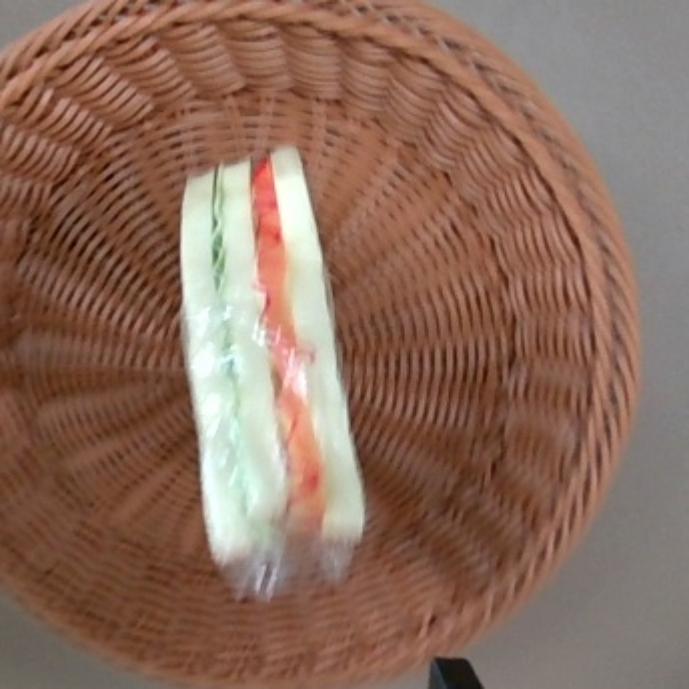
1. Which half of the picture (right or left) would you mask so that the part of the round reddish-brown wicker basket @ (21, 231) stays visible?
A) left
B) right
B
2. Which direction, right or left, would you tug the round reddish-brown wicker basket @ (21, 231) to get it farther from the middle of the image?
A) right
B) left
B
